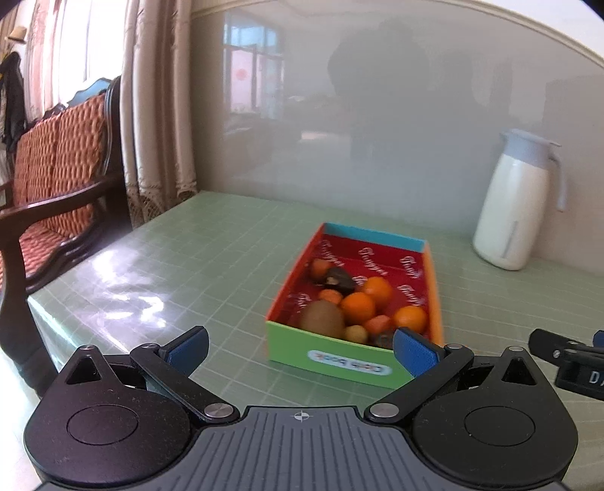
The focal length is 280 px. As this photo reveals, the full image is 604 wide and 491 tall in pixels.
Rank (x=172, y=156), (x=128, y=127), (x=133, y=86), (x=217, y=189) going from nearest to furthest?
(x=133, y=86) → (x=128, y=127) → (x=172, y=156) → (x=217, y=189)

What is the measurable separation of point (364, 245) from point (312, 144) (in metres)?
0.30

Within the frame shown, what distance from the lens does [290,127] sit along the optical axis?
59.2 cm

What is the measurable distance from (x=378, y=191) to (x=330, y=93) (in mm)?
240

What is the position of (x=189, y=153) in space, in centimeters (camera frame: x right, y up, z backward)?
(-29.5, 28.3, -66.3)

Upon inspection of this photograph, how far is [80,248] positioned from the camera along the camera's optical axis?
62.4 centimetres

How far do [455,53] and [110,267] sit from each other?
747 millimetres

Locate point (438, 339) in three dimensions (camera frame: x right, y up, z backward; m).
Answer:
(0.126, -0.072, -0.232)

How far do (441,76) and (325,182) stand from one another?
0.36 m

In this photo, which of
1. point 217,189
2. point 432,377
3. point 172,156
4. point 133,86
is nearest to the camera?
point 432,377

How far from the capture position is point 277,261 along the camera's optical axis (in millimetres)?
431

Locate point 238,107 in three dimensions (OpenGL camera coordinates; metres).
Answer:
(-0.155, 0.379, -0.608)

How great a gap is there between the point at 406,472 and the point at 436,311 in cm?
25.5

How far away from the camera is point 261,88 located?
56.7 cm

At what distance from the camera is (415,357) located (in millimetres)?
108

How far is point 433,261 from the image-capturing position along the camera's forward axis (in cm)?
45.2

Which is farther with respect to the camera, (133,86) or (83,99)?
(83,99)

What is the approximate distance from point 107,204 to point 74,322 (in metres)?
0.54

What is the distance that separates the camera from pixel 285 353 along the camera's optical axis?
0.839 feet

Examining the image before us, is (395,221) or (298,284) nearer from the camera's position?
(298,284)

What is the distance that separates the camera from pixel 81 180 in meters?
0.68

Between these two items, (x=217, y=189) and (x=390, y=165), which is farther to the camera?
(x=217, y=189)

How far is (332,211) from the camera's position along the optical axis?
61.8 centimetres
